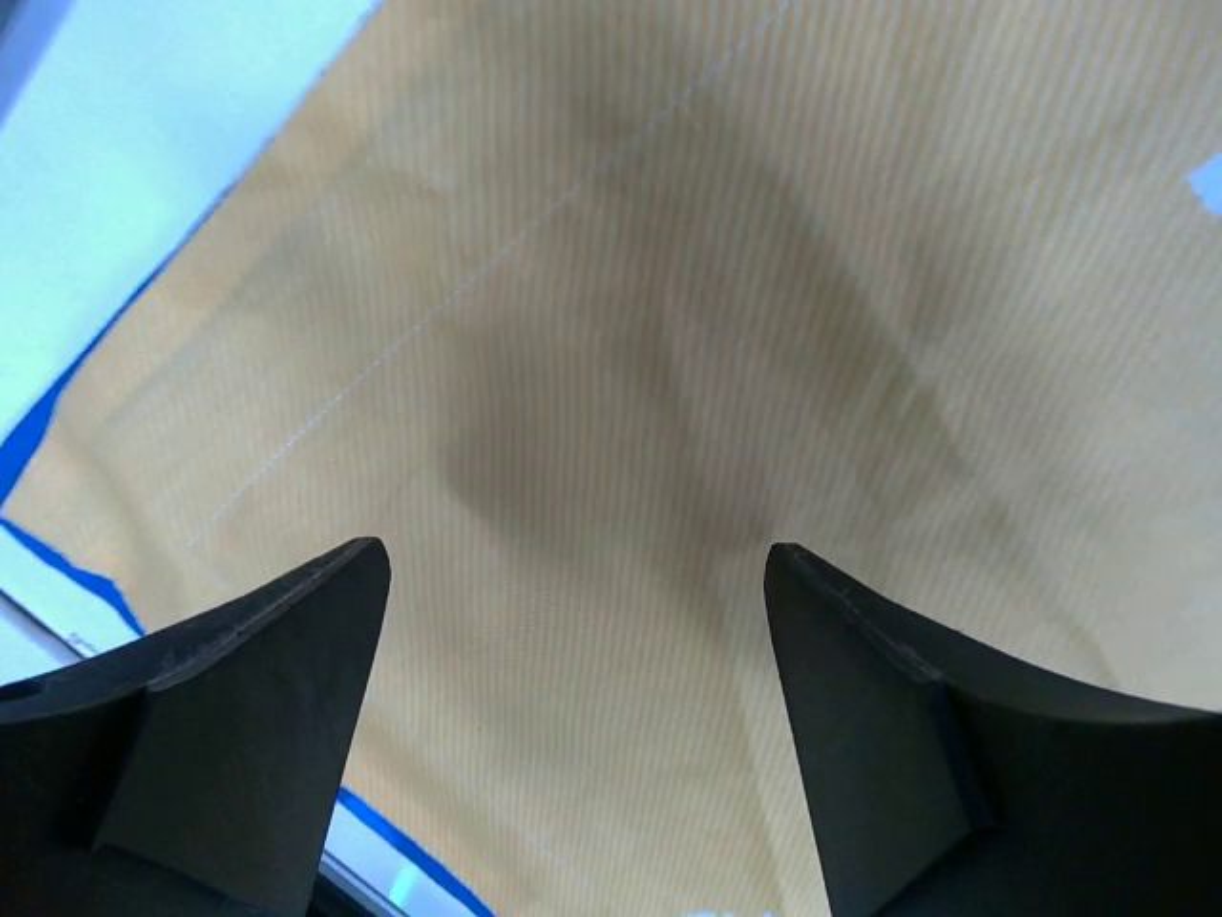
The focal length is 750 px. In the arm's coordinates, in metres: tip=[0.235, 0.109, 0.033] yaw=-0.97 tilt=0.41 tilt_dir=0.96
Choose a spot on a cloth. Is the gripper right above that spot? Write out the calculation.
Cloth: at (592, 300)
Going straight down, the gripper lands at: (589, 513)
Offset right in the picture ≈ 0.002 m
Offset up in the picture ≈ 0.049 m
Picture right, in the arm's axes = (cos(yaw), sin(yaw)) = (cos(-0.97), sin(-0.97)) = (0.565, -0.825)
Picture up, in the arm's axes = (-sin(yaw), cos(yaw)) = (0.825, 0.565)
Move = offset right × picture right + offset up × picture up = 0.002 × (0.565, -0.825) + 0.049 × (0.825, 0.565) = (0.042, 0.026) m
New position = tip + move = (0.235, 0.109) + (0.042, 0.026) = (0.277, 0.135) m
Distance to move = √(0.042² + 0.026²) = 0.049 m
Lined up (within 0.02 m)? 0.049 ≥ 0.02, so no
